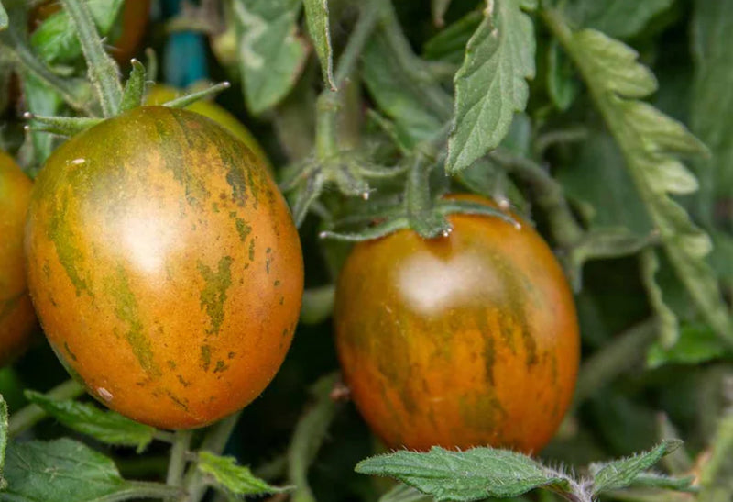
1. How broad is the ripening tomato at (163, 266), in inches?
Approx. 2 inches
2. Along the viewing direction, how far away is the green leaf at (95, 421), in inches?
Approx. 11 inches
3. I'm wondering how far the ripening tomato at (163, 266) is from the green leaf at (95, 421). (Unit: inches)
Approx. 2 inches
